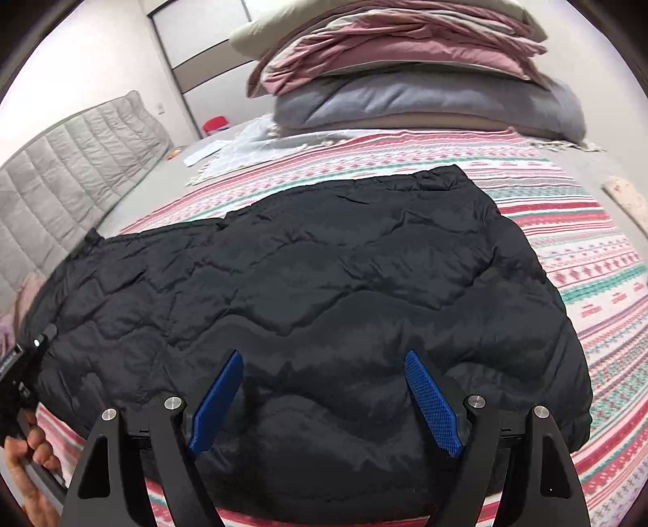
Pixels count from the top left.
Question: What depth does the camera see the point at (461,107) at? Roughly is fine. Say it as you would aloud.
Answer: Seventeen inches

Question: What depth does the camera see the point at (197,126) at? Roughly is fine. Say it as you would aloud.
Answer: Sixty-eight inches

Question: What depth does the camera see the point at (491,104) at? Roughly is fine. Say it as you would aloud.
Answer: Sixteen inches

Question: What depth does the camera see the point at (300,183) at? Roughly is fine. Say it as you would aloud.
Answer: Eighteen inches

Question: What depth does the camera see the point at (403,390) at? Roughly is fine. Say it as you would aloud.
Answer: Four inches

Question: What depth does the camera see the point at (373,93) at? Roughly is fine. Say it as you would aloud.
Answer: Nineteen inches

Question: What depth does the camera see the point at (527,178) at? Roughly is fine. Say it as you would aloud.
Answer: Twelve inches

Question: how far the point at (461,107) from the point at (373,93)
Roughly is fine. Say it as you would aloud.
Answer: Nine inches

